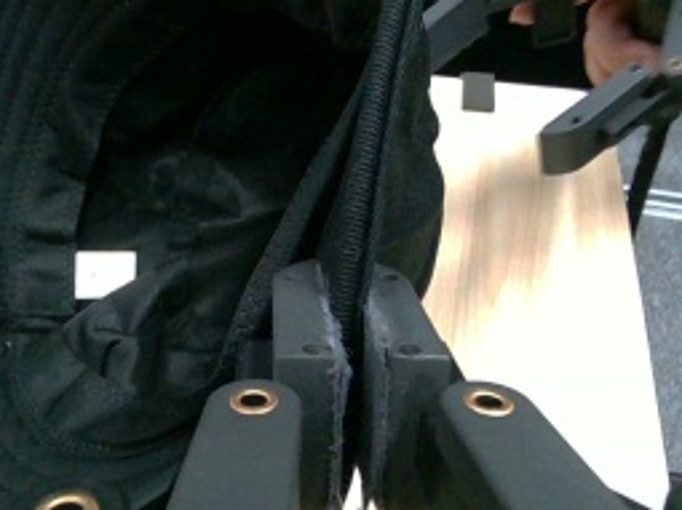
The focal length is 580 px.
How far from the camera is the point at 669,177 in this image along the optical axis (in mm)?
1443

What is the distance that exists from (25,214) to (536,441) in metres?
0.179

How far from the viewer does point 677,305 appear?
1165 mm

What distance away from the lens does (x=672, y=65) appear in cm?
21.0

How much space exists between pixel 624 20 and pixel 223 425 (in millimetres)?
266

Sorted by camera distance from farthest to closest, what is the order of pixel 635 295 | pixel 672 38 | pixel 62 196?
1. pixel 635 295
2. pixel 672 38
3. pixel 62 196

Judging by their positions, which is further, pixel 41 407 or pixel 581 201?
pixel 581 201

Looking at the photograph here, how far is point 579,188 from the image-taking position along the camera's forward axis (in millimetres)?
346

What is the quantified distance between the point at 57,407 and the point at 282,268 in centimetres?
11.3

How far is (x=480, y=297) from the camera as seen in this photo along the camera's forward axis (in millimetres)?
286

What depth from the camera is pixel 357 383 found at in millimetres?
90

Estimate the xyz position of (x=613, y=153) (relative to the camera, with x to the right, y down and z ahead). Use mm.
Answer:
(165, -62, 373)

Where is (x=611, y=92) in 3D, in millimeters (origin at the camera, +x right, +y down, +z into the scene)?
(90, -55, 207)

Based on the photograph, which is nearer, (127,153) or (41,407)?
(41,407)

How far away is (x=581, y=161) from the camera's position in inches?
8.31

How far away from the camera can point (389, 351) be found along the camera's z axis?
7.9 centimetres

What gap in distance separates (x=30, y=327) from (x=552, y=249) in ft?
0.815

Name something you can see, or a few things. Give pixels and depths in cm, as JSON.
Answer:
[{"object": "small white label", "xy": [102, 273], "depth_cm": 19.7}]
